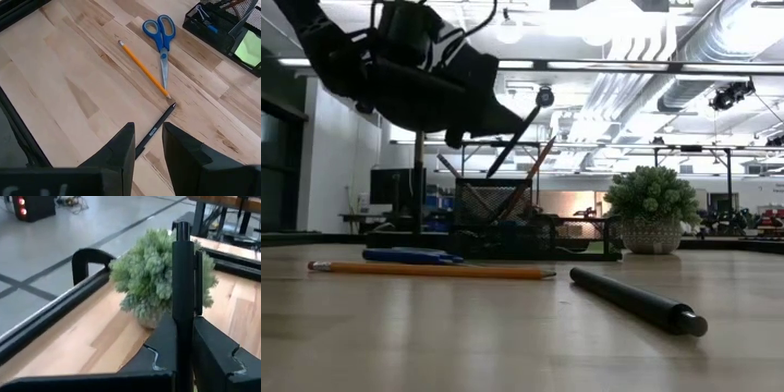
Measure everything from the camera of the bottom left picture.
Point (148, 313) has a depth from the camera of 0.3 metres.
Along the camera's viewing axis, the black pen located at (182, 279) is 0.1 metres out.
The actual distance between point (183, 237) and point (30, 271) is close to 2.3 metres.
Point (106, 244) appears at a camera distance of 2.7 metres.
